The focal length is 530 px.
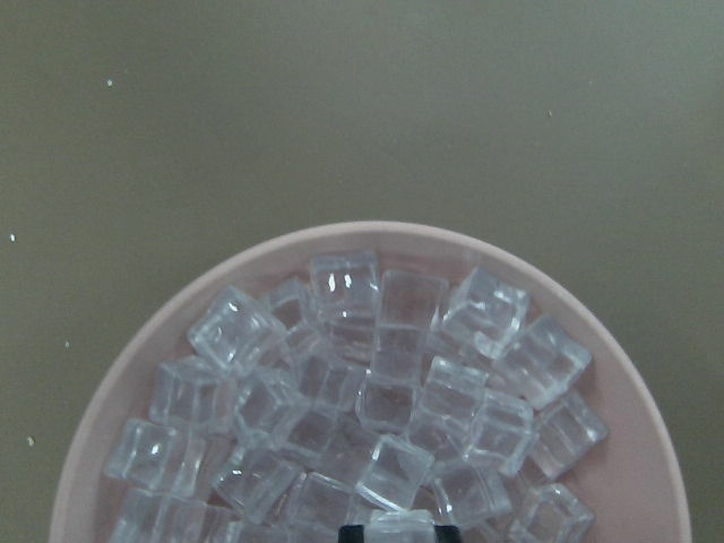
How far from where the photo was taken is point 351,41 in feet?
0.960

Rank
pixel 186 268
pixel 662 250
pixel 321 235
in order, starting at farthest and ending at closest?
pixel 662 250 > pixel 186 268 > pixel 321 235

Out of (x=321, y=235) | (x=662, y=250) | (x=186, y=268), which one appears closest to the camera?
(x=321, y=235)

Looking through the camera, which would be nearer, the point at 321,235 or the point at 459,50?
the point at 321,235

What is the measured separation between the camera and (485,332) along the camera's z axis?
0.647ft

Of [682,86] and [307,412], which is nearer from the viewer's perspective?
[307,412]

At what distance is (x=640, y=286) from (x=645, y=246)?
23 millimetres

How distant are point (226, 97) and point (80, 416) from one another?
17.6 centimetres

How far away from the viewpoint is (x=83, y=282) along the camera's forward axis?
25.8 cm

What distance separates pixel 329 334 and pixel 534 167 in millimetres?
159

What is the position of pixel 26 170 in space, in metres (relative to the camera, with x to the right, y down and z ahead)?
(-0.170, -0.053, 0.266)

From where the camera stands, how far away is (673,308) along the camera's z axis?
0.924 feet

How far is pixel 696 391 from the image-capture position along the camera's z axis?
0.903 feet

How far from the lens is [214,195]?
0.891ft

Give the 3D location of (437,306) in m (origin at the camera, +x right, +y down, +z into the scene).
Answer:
(0.028, 0.012, 0.199)

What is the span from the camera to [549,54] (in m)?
0.301

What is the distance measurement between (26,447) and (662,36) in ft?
1.329

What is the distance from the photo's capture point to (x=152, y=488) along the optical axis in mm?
191

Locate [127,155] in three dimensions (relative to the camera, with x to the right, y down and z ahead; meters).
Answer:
(-0.121, -0.061, 0.271)

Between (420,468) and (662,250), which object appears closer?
(420,468)

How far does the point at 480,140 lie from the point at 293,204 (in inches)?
4.24

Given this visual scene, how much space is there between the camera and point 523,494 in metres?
0.202

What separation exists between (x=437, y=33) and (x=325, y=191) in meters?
0.114
